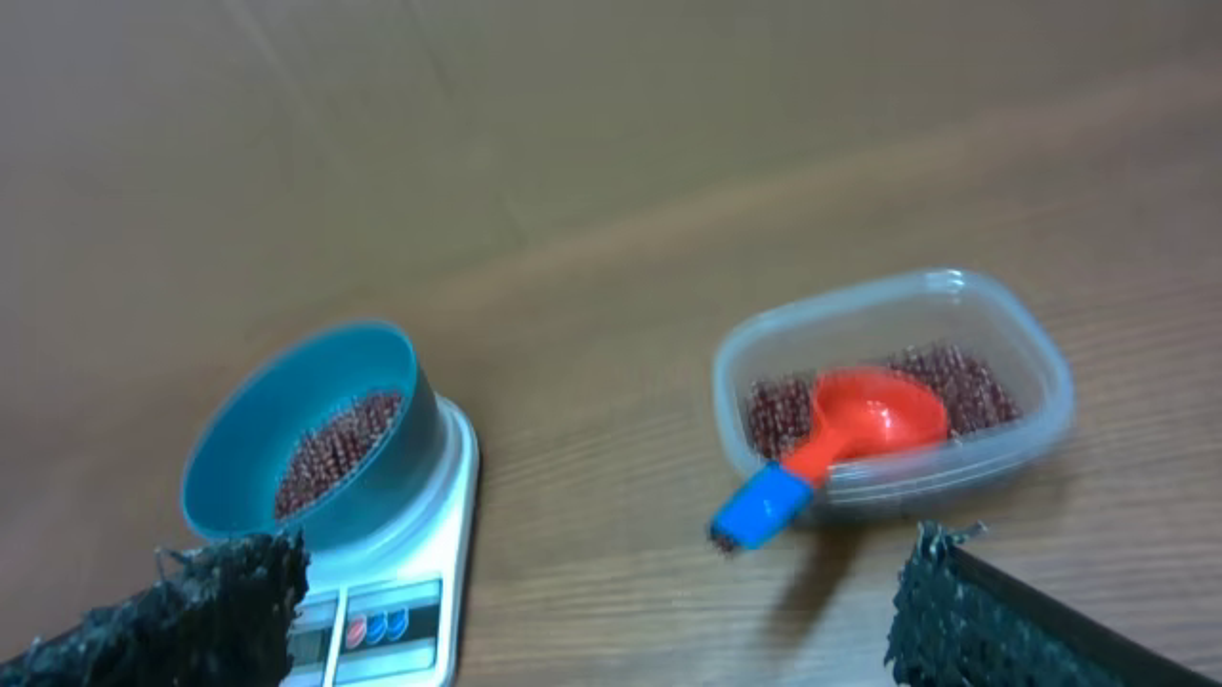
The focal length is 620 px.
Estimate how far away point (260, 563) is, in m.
0.085
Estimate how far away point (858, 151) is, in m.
0.578
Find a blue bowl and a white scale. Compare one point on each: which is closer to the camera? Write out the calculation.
Blue bowl: pixel (354, 361), depth ≈ 46.3 cm
White scale: pixel (375, 628), depth ≈ 36.6 cm
Depths: 36.6 < 46.3
Closer to the camera: white scale
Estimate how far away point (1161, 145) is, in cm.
45.5
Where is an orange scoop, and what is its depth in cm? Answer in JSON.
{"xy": [881, 413], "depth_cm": 33.5}
